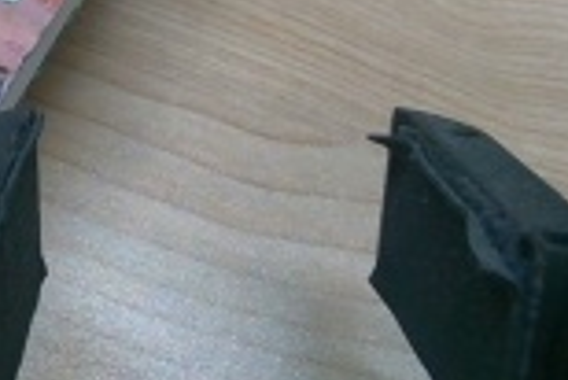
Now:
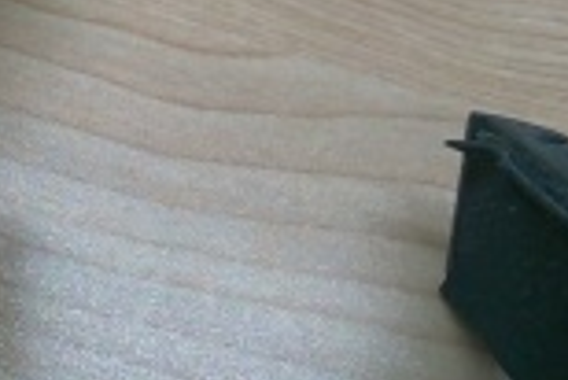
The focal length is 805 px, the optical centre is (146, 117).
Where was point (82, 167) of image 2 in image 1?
[169, 237]
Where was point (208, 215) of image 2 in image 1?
[275, 285]
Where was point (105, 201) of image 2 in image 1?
[187, 267]
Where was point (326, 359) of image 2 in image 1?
out of view
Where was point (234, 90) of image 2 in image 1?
[300, 174]
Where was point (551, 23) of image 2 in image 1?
out of view
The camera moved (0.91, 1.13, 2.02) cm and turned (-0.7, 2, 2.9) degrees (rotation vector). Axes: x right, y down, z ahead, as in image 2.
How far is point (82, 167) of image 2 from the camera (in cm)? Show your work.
Match in image 1: (169, 237)
Lens distortion: small
Without the rotation = (169, 237) rotated by (0.7, -2, -2.9) degrees = (147, 226)
Disparity in x = 147 - 82 = 65 px
Pixels from centre = 147 - 146 = 1 px
Depth = (focal length * move right - pixels from centre * move ahead) / disparity = (805 * 0.91 - 1 * 2.02) / 65 = (732.55 - 2.02) / 65 = 730.53 / 65 = 11.2 cm
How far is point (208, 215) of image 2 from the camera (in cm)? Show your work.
Match in image 1: (275, 285)
Lens distortion: small
Without the rotation = (275, 285) rotated by (0.7, -2, -2.9) degrees = (254, 268)
Disparity in y = 268 - 215 = 53 px
Pixels from centre = 268 - 117 = 151 px
Depth = (focal length * move down - pixels from centre * move ahead) / disparity = (805 * 1.13 - 151 * 2.02) / 53 = (909.65 - 305.02) / 53 = 604.63 / 53 = 11.4 cm
